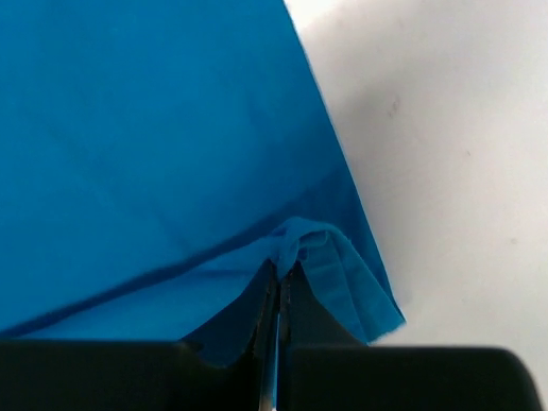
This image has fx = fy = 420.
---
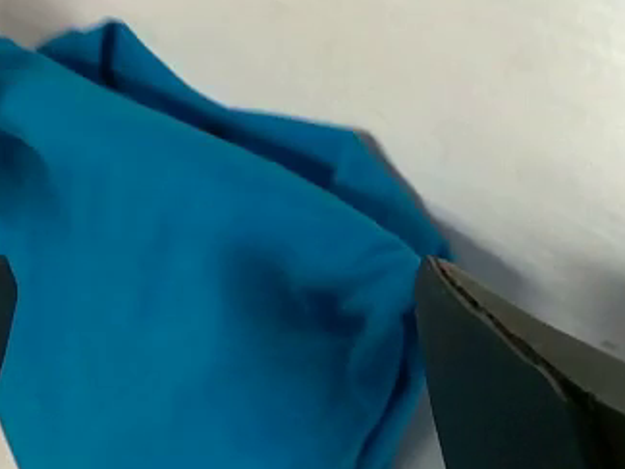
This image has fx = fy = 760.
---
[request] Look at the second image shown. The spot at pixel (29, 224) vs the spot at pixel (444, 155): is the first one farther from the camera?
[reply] Yep.
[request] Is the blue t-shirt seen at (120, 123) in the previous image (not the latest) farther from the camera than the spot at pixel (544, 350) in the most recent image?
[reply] Yep.
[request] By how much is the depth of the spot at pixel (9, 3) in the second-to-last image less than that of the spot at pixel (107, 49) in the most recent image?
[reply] 15.0 cm.
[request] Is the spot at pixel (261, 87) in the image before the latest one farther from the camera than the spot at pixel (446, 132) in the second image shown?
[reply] Nope.
